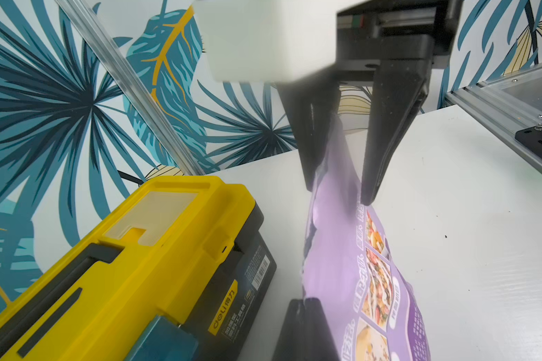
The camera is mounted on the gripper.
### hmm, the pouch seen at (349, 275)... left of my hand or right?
Right.

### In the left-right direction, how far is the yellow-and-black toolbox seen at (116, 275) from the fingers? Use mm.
167 mm to the left.

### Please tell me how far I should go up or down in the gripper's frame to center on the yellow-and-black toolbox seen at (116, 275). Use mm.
80 mm down.

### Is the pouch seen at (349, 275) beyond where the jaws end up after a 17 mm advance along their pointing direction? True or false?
True.

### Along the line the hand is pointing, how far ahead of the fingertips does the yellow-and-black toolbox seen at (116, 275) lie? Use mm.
85 mm.

